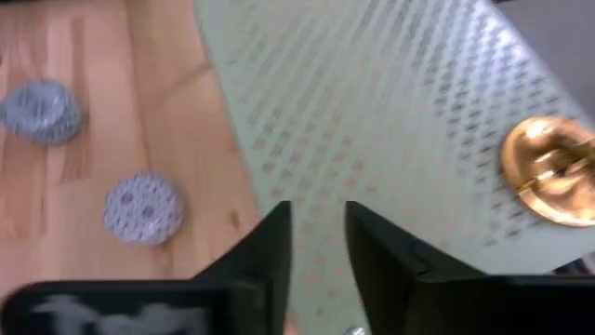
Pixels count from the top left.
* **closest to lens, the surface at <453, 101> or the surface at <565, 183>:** The surface at <565, 183>.
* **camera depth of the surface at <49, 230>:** 28.6 cm.
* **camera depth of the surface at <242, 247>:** 7.1 cm.
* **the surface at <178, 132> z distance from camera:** 33.4 cm.
